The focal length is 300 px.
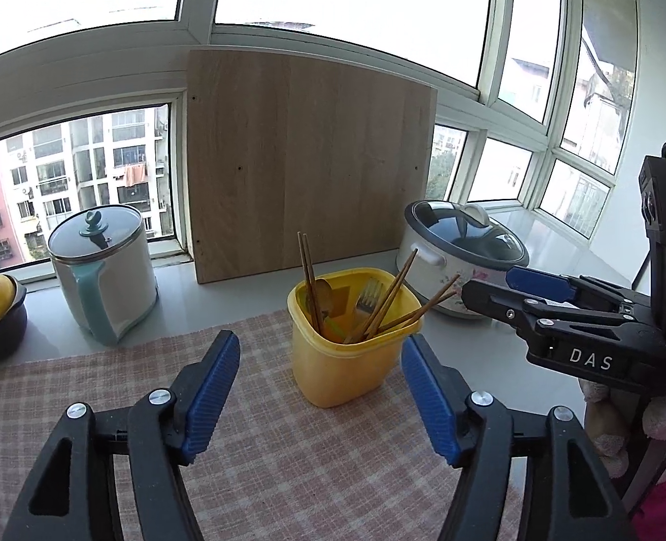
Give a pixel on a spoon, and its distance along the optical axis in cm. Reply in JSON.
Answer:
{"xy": [323, 293], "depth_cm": 35.6}

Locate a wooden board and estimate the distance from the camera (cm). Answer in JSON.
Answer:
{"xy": [308, 165], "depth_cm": 53.1}

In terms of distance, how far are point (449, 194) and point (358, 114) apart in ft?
2.039

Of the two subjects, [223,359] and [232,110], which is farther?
[232,110]

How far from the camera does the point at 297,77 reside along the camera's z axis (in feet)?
1.454

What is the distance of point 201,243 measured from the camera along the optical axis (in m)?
0.490

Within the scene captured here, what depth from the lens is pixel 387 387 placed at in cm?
40.7

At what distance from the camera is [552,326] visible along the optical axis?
0.103 m

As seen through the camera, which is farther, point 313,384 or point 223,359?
point 313,384

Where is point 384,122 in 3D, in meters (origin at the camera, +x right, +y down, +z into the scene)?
(0.111, -0.306, 0.574)

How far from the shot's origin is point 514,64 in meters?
0.814

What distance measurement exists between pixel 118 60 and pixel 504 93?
3.911ft

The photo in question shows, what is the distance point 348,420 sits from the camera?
0.355 meters

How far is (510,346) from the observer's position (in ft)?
1.683

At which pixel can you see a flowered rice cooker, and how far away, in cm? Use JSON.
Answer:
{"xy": [460, 254], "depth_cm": 46.6}

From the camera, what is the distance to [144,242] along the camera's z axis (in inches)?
15.39

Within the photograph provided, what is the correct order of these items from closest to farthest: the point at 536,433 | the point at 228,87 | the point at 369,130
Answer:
the point at 536,433, the point at 228,87, the point at 369,130

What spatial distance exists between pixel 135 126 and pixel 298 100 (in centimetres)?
30.5

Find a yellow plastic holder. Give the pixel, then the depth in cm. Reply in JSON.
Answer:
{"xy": [342, 367], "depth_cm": 30.1}

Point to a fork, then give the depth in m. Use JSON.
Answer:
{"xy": [367, 298], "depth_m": 0.381}

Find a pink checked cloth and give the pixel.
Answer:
(30, 408)

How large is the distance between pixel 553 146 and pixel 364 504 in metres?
1.718

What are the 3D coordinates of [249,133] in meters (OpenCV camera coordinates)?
(-0.135, -0.225, 0.450)
